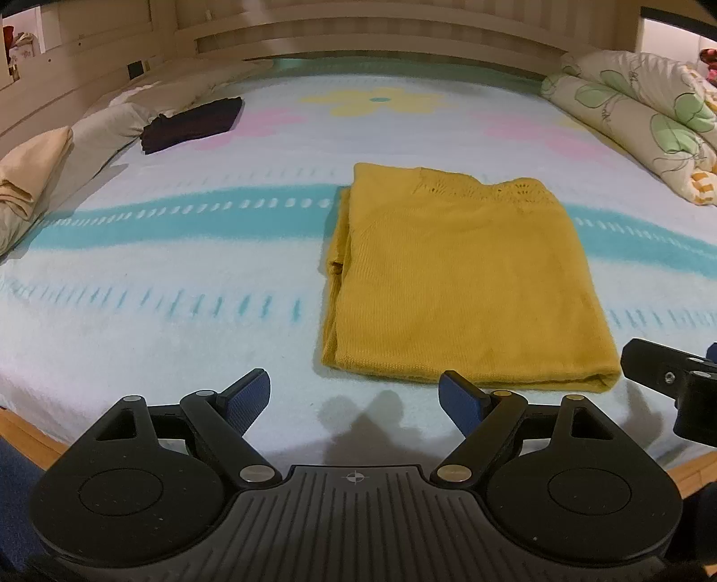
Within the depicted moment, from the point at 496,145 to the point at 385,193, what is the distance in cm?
29.9

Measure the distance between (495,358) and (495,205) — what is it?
5.86 inches

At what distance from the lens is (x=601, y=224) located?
29.6cm

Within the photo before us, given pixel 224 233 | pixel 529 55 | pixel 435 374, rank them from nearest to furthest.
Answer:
pixel 435 374, pixel 224 233, pixel 529 55

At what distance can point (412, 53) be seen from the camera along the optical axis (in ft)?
3.155

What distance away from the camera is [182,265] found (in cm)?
25.4

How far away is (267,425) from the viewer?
16.2 centimetres

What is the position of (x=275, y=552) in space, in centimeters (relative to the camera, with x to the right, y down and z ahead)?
(-1.3, 4.0, 4.1)

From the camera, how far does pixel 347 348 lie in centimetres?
17.0

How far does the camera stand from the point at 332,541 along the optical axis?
45mm

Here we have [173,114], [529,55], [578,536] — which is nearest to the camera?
[578,536]

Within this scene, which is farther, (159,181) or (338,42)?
(338,42)

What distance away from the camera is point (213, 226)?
292 mm

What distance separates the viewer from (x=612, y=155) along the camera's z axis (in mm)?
474

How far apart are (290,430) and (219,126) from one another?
561mm

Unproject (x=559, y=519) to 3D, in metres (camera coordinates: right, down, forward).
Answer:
(0.037, 0.039, 0.042)

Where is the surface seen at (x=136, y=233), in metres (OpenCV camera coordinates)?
(-0.232, -0.074, 0.297)

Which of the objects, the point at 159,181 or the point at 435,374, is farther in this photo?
the point at 159,181

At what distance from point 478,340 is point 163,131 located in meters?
0.660

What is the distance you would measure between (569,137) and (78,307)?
0.808 meters

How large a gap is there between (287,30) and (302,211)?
1127mm

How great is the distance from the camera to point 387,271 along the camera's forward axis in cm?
20.1

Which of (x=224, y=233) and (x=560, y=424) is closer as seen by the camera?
(x=560, y=424)
